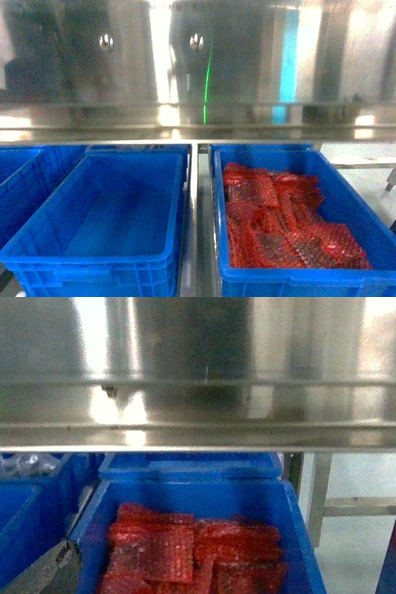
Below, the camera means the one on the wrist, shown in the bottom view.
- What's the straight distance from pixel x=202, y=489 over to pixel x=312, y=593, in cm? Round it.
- 34 centimetres
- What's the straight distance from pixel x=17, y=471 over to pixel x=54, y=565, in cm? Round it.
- 93 centimetres
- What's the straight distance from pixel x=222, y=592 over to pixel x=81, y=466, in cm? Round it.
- 47 centimetres
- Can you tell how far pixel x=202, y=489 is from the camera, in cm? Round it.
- 84 centimetres
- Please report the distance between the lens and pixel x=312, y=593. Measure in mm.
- 538 millimetres
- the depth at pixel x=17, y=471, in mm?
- 951 millimetres
